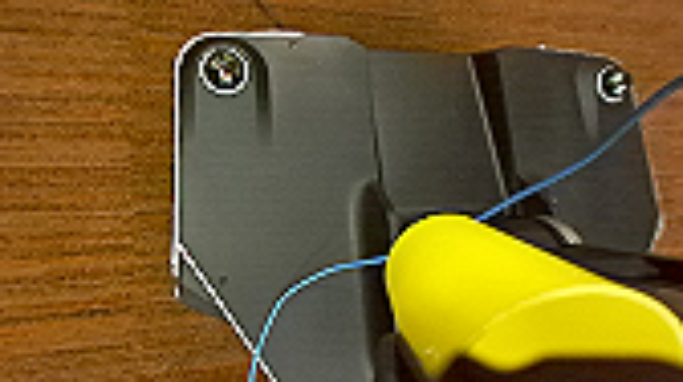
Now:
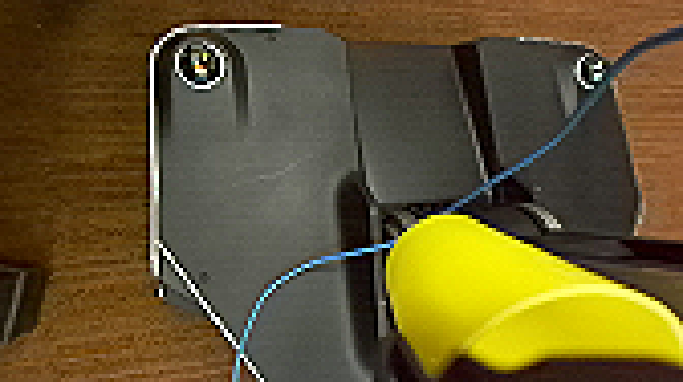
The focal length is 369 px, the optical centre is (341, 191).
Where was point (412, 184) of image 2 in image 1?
[430, 193]
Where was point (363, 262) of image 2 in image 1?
[380, 270]
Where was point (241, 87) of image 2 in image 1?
[263, 92]
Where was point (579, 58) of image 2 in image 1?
[600, 71]
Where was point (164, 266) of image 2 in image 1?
[185, 270]
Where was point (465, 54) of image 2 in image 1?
[485, 64]
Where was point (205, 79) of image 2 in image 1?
[229, 83]
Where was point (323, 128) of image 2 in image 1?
[343, 135]
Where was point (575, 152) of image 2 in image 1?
[594, 165]
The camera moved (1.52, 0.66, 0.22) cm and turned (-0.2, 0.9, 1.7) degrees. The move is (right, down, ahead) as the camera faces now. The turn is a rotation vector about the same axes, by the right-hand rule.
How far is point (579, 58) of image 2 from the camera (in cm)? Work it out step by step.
Same point in image 1: (600, 71)
Lens distortion: small
With the camera's turn undone = (600, 71) rotated by (0.2, -0.9, -1.7) degrees = (588, 63)
Disparity in x = 588 − 579 = 9 px, too small to triangulate
Estimated depth ≈ 54.7 cm
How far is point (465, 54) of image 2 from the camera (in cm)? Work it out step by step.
Same point in image 1: (485, 64)
Lens distortion: small
With the camera's turn undone = (485, 64) rotated by (0.2, -0.9, -1.7) degrees = (475, 59)
Disparity in x = 475 − 465 = 10 px
Pixels from centre = 475 − 341 = 134 px
Depth = (focal length × move right − pixels from centre × move ahead) ÷ disparity = (369 × 1.52 − 134 × 0.22) ÷ 10 = (560.88 − 29.48) ÷ 10 = 531.4 ÷ 10 = 53.1 cm
